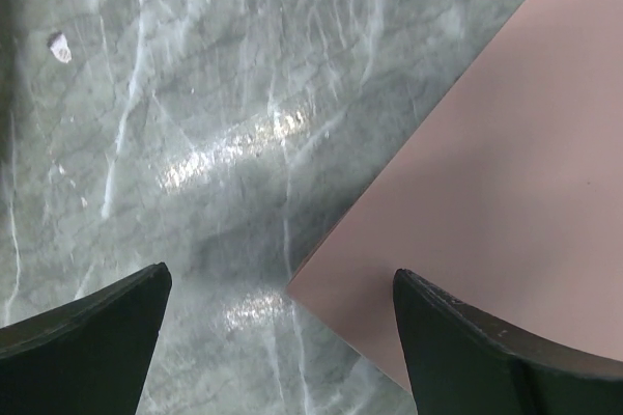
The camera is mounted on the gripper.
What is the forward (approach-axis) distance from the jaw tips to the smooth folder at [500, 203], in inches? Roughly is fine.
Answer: 1 in forward.
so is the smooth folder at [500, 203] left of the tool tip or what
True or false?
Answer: False
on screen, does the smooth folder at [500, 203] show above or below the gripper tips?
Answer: Above.
